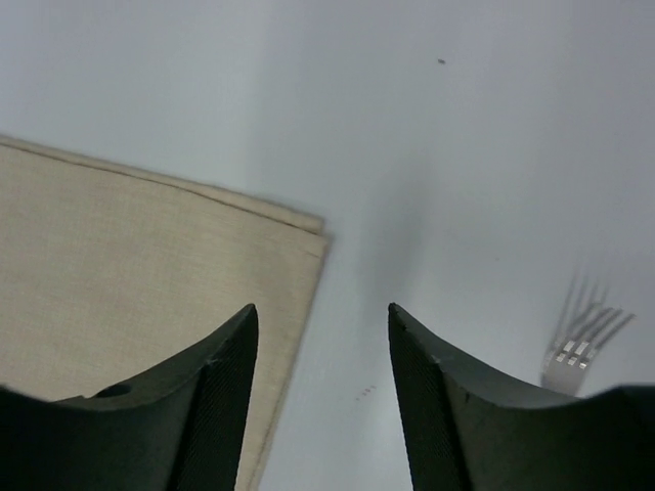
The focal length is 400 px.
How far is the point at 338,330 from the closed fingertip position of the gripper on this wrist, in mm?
101

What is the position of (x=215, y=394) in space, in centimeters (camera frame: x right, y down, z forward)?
(-2.4, 3.3, 8.8)

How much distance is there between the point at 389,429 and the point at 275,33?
9.86 inches

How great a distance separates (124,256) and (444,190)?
0.20m

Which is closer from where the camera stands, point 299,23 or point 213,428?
point 213,428

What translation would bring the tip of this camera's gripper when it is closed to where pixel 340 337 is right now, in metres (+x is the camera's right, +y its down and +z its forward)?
(0.011, 0.035, 0.096)

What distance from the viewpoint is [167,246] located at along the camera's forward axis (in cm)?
24.4

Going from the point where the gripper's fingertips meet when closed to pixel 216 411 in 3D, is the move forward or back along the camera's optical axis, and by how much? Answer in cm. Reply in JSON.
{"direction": "back", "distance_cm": 6.0}

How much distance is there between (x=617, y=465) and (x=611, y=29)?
0.913 ft

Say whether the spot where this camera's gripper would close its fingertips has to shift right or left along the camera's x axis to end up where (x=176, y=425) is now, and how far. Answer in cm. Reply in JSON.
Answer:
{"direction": "left", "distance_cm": 2.3}

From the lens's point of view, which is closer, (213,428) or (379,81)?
(213,428)

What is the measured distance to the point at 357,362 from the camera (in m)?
0.24

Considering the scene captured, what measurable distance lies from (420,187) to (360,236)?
4.5 cm

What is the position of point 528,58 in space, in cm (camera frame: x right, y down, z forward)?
(11.8, -10.9, 23.0)

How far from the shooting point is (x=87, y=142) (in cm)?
24.3

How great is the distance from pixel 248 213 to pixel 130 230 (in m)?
0.07

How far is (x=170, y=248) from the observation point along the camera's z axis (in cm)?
24.4

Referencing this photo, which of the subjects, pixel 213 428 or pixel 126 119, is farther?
pixel 126 119

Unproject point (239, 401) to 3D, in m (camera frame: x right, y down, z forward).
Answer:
(-0.024, 0.044, 0.112)

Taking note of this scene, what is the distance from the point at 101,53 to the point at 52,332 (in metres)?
0.18

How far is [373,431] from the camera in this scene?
0.25 metres

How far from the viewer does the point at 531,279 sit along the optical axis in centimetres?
23.7

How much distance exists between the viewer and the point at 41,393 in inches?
10.08

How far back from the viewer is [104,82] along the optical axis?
0.24 metres

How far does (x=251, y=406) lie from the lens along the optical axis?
0.820 ft
